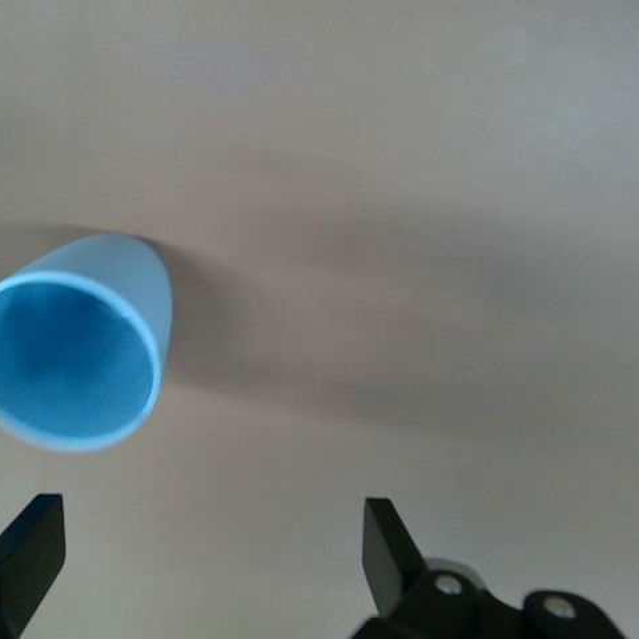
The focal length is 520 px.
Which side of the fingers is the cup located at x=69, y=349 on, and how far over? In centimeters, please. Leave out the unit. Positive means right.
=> -8.5
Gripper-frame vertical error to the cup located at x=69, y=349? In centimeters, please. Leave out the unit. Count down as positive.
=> -3.2
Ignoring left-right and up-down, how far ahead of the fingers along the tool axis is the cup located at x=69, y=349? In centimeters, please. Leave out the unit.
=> 11.4
